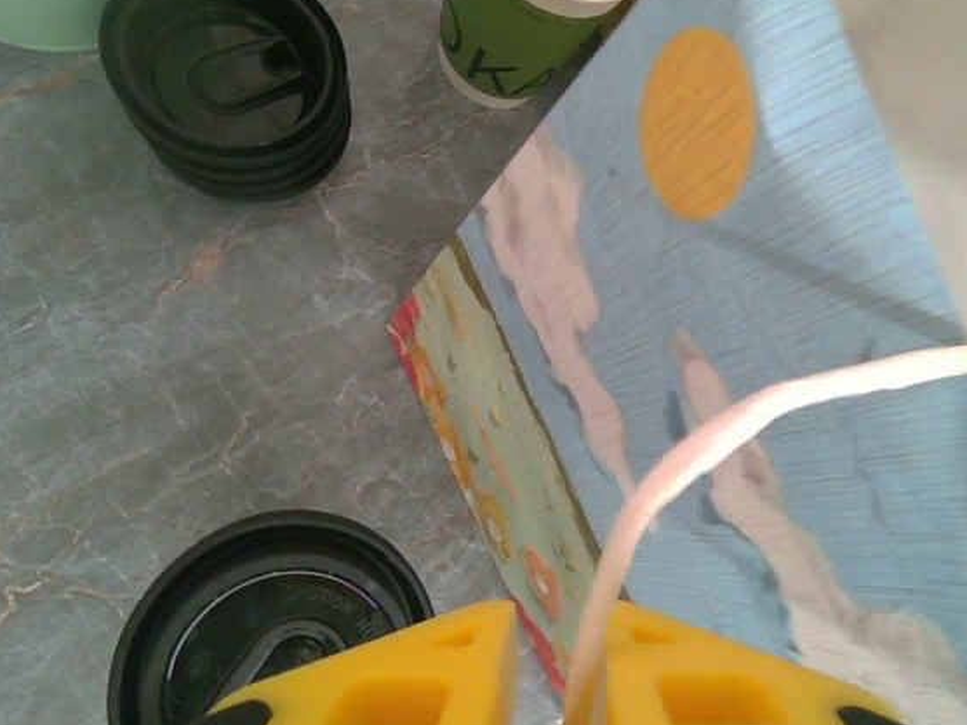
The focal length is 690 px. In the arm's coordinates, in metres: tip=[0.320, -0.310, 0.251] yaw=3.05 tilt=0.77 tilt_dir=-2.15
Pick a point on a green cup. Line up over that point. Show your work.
Green cup: at (513, 25)
Where the gripper would land: (390, 575)
Gap right in the picture ≈ 0.053 m
Gap up in the picture ≈ 0.231 m
Picture right, in the arm's axes = (cos(yaw), sin(yaw)) = (cos(3.05), sin(3.05)) = (-0.996, 0.091)
Picture up, in the arm's axes = (-sin(yaw), cos(yaw)) = (-0.091, -0.996)
Move = gap right × picture right + gap up × picture up = 0.053 × (-0.996, 0.091) + 0.231 × (-0.091, -0.996) = (-0.074, -0.225) m
Goal = tip + move = (0.320, -0.310) + (-0.074, -0.225) = (0.246, -0.535) m
Distance to move = √((-0.074)² + (-0.225)²) = 0.237 m
Lined up already (within 0.02 m)? 0.237 ≥ 0.02, so no
